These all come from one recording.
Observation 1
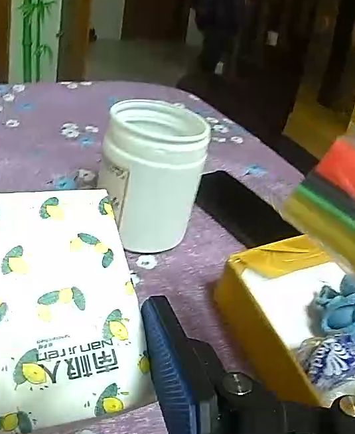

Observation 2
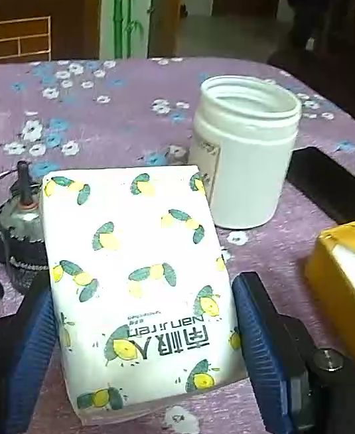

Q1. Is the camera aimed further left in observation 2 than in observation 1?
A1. Yes.

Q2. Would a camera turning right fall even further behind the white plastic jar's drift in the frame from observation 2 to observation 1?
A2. Yes.

